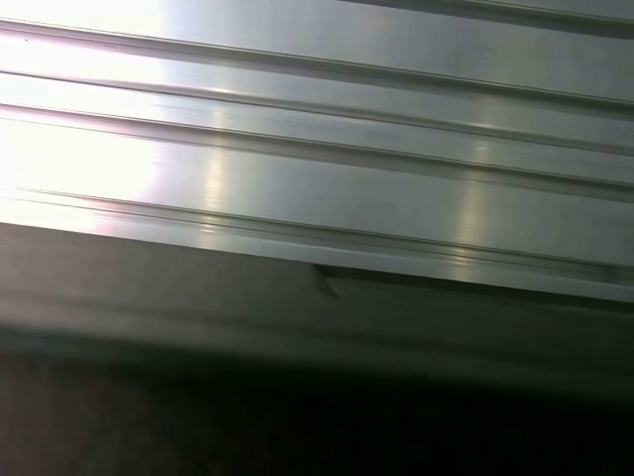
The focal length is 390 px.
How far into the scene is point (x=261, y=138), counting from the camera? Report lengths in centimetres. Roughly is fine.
about 20 cm

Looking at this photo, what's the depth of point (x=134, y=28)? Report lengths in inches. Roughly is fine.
about 7 in

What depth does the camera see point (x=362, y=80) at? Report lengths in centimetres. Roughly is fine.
about 19 cm

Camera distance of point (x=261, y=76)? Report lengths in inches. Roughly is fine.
about 7 in

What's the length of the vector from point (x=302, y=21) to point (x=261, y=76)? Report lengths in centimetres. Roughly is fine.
about 3 cm

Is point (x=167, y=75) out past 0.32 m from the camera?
no

